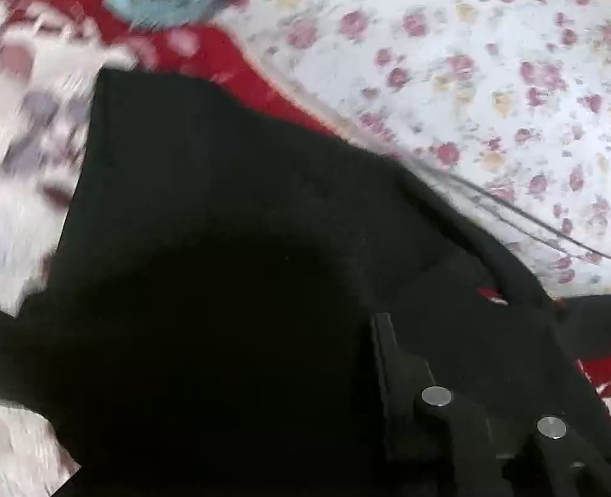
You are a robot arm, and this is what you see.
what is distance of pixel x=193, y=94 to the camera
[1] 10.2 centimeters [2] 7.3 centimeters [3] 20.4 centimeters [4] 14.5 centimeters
3

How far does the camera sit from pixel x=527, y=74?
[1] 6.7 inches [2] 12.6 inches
2

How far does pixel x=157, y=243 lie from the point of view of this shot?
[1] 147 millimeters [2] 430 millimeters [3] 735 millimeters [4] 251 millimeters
1

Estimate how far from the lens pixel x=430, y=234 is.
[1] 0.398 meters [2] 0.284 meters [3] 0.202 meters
2

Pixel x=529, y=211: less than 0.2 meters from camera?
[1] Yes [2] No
2

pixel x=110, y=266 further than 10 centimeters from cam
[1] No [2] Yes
2

